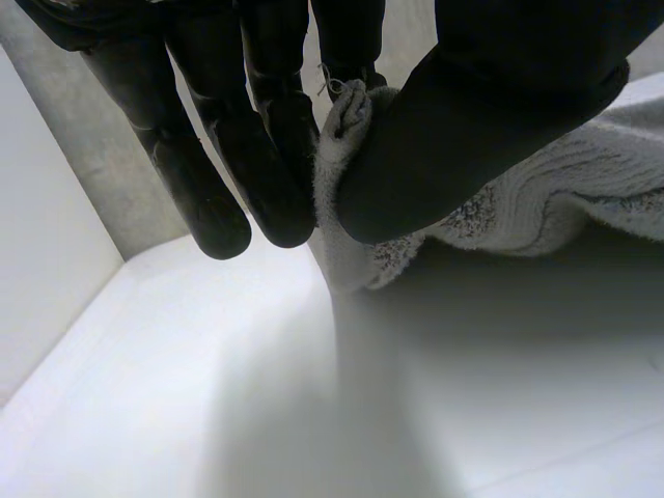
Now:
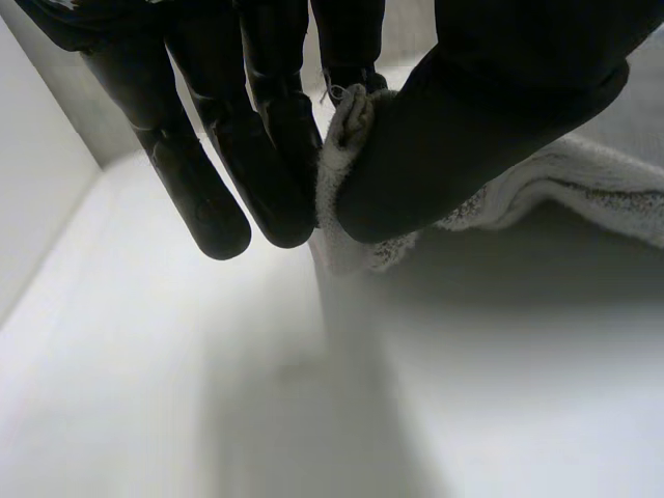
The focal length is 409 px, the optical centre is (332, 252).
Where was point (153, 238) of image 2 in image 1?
[163, 342]
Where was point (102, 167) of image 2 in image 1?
[125, 259]
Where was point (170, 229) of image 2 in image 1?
[185, 331]
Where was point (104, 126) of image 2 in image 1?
[130, 215]
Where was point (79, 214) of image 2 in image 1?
[89, 310]
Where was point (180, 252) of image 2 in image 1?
[192, 363]
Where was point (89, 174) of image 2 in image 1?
[112, 265]
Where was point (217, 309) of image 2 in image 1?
[231, 454]
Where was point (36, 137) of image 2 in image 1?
[54, 227]
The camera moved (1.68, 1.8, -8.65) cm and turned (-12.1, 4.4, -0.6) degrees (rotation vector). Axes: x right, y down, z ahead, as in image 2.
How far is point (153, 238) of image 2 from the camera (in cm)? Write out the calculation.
In image 1: (163, 342)
Lens distortion: small
With the camera's turn undone = (163, 342) rotated by (12.1, -4.4, 0.6) degrees = (129, 254)
Disparity in x = 129 − 153 = -24 px
Pixels from centre = 129 − 332 = -203 px
Depth = (focal length × move right − pixels from centre × move ahead) ÷ disparity = (409 × 1.68 − (-203) × (-8.65)) ÷ (-24) = (687.12 − 1755.95) ÷ (-24) = -1068.83 ÷ (-24) = 44.5 cm
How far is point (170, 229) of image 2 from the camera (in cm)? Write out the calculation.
In image 1: (185, 331)
Lens distortion: small
With the camera's turn undone = (185, 331) rotated by (12.1, -4.4, 0.6) degrees = (151, 243)
Disparity in x = 151 − 170 = -19 px
Pixels from centre = 151 − 332 = -181 px
Depth = (focal length × move right − pixels from centre × move ahead) ÷ disparity = (409 × 1.68 − (-181) × (-8.65)) ÷ (-19) = (687.12 − 1565.65) ÷ (-19) = -878.53 ÷ (-19) = 46.2 cm
